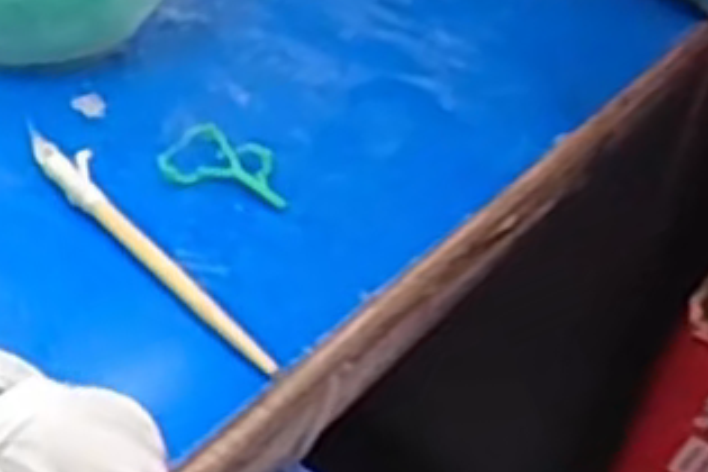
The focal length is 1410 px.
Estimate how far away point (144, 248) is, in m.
0.414
